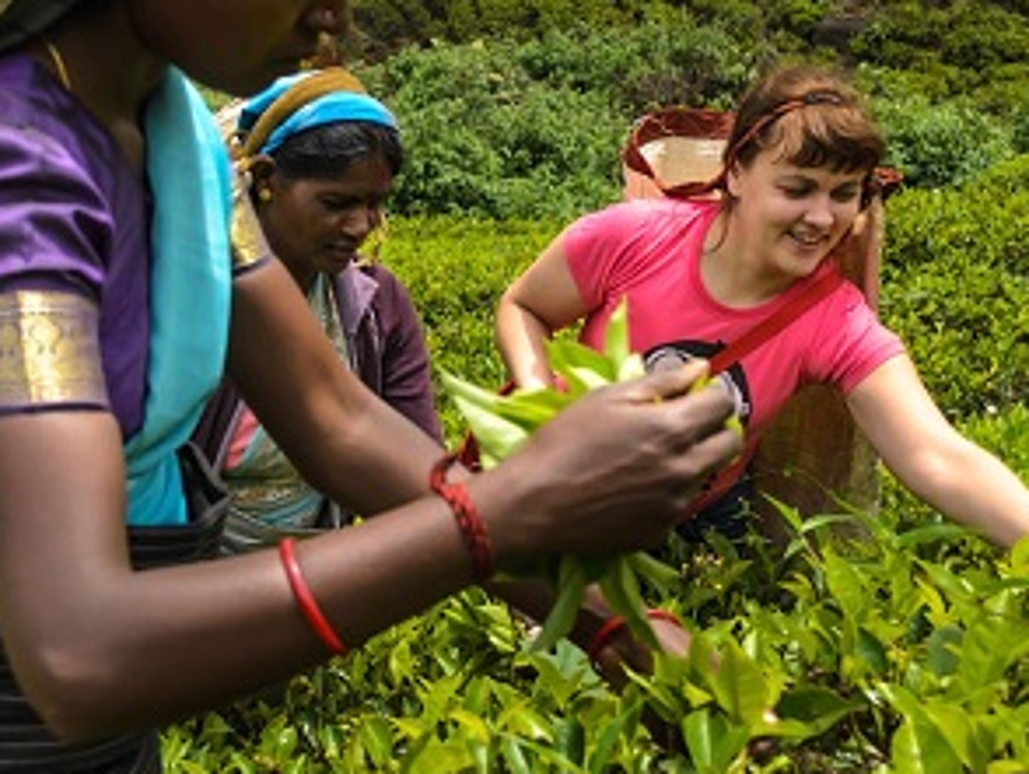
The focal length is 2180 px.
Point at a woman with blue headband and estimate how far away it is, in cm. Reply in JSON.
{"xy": [348, 292], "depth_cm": 251.1}
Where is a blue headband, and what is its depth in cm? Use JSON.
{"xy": [306, 113], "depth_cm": 240.3}
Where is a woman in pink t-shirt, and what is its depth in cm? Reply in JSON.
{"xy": [743, 288], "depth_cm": 242.9}
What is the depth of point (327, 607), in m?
1.377
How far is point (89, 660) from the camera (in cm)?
134.9
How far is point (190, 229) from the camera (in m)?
1.536
